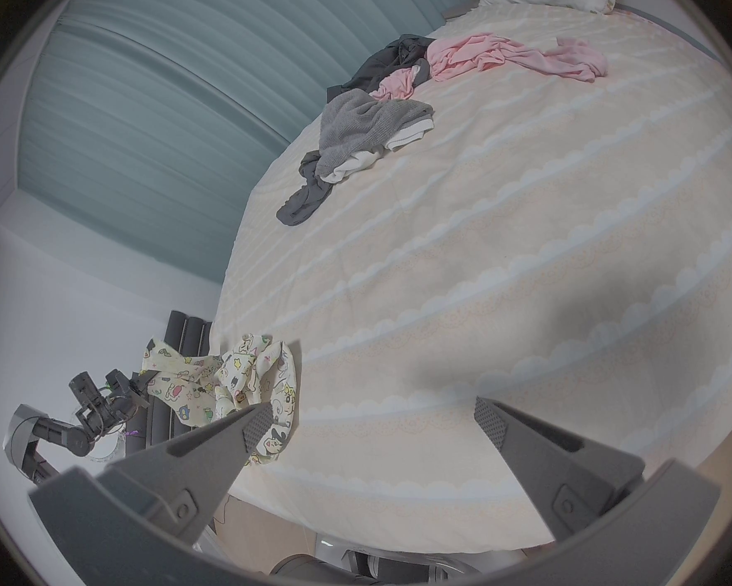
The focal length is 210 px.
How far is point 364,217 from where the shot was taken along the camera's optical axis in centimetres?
30.8

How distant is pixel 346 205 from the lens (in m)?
0.354

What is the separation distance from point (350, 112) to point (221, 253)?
209.0 centimetres

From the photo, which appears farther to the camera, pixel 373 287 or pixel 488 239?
pixel 373 287

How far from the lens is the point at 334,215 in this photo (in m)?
0.368

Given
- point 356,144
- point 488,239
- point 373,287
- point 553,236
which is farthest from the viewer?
point 356,144

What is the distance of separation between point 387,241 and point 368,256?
0.032 meters

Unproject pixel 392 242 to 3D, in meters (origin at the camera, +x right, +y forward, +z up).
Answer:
(0.032, 0.254, 0.061)

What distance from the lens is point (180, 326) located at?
5.281 feet

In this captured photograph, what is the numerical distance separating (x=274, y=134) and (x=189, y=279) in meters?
1.671

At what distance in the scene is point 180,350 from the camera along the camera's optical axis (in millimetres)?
1515

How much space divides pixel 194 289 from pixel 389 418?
8.109ft

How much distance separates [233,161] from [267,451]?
172.3 cm

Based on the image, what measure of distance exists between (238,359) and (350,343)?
0.212 meters

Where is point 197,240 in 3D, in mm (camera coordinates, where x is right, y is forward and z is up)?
(-1549, 1647, 491)

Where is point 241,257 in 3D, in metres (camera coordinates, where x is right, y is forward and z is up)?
(-0.454, 0.712, 0.129)

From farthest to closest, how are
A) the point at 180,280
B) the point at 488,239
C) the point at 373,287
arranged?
the point at 180,280 → the point at 373,287 → the point at 488,239

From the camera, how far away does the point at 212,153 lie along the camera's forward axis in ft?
3.726

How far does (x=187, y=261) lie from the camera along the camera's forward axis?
1.757 m

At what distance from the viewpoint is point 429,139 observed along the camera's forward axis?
280 millimetres

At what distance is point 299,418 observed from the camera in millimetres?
245

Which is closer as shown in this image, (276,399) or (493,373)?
(493,373)

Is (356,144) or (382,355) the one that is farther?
(356,144)
